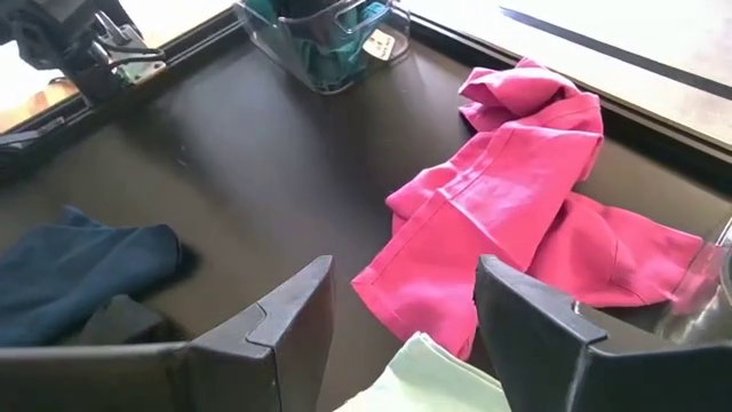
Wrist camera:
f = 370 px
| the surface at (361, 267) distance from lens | 0.32 meters. |
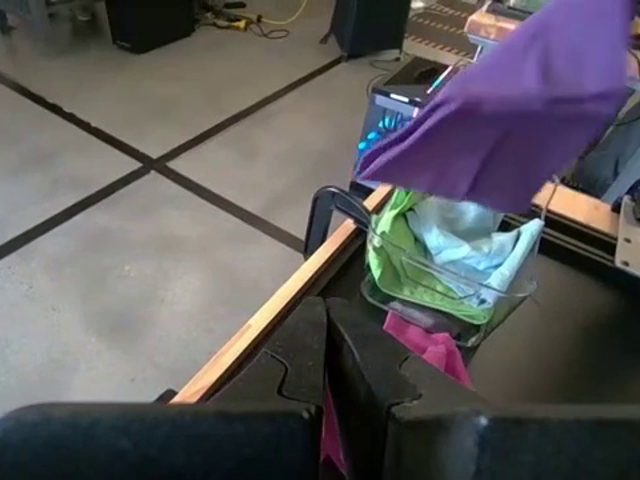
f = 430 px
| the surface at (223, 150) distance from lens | 2.25 meters. |
